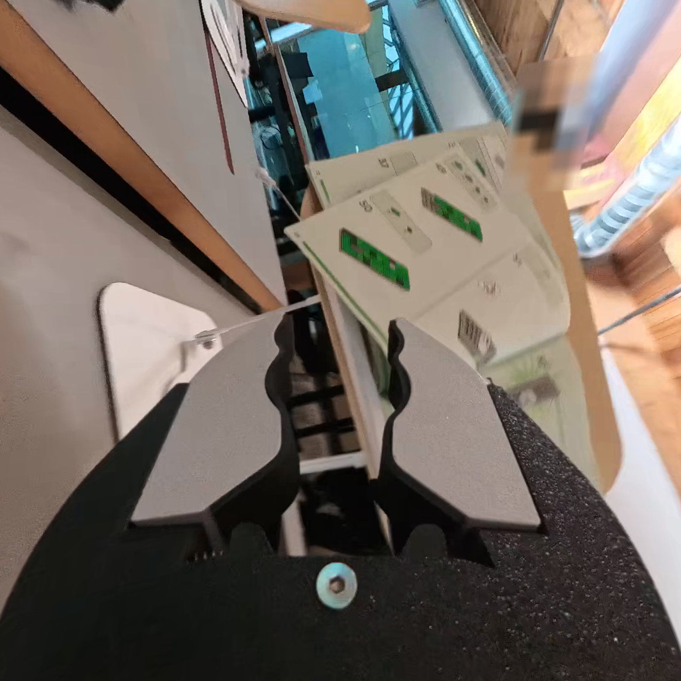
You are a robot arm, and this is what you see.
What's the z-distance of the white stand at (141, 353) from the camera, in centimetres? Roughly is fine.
Close to 27 cm.
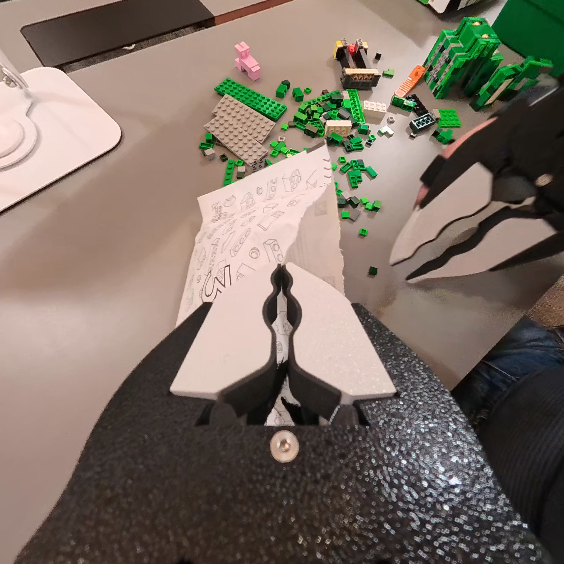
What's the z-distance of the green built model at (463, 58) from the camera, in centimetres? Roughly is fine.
Close to 31 cm.
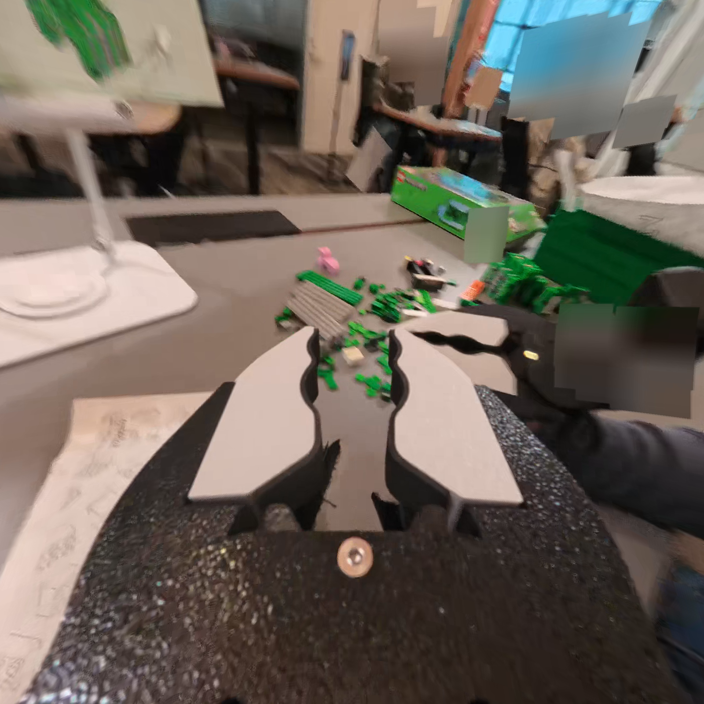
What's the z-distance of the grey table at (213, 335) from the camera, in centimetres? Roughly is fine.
Close to 31 cm.
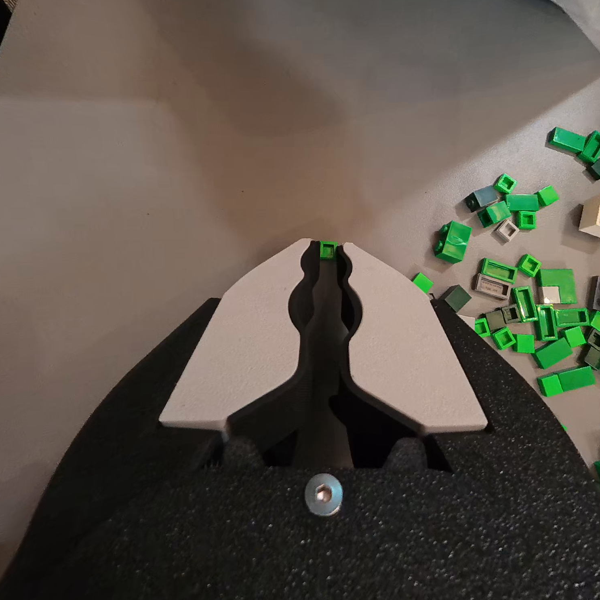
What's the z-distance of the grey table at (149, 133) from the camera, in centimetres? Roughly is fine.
Close to 15 cm.
